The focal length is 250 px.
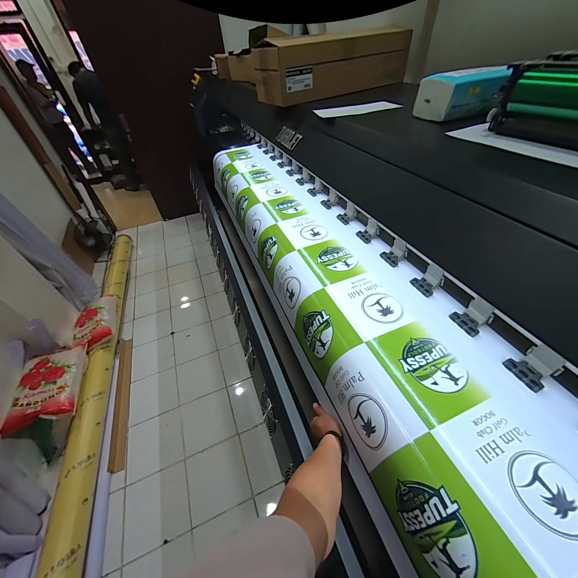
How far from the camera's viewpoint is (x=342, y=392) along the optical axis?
58.0 cm

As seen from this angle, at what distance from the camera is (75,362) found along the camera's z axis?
5.175 ft

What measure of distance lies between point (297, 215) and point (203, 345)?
135.8 centimetres

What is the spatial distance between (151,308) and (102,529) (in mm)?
1536

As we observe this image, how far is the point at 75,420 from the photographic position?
1.452 meters

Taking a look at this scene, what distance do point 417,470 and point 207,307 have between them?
2.025 metres

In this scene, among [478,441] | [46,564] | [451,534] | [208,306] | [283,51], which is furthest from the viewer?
[208,306]

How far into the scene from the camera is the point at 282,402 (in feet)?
2.183

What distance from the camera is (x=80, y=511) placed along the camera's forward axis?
47.09 inches

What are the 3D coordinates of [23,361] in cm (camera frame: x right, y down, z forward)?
(-164.7, 45.2, 155.8)

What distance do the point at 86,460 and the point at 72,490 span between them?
0.416ft

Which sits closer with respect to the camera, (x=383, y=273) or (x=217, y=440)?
(x=383, y=273)

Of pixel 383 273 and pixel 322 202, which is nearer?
pixel 383 273

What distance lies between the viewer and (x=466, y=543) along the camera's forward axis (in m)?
0.363

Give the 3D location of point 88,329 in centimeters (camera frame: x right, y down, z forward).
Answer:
(-146.3, 29.4, 183.4)

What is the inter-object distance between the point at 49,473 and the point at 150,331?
0.993m

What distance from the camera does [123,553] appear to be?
114.4 cm

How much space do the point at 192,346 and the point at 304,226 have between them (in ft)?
4.735

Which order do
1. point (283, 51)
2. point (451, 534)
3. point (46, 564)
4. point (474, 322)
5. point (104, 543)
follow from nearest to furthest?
point (451, 534), point (474, 322), point (283, 51), point (46, 564), point (104, 543)

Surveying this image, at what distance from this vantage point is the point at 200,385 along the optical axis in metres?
1.719

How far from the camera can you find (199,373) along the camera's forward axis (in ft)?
5.829

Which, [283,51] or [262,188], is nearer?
[283,51]

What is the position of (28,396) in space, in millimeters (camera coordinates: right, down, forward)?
(-1451, 596, 1395)
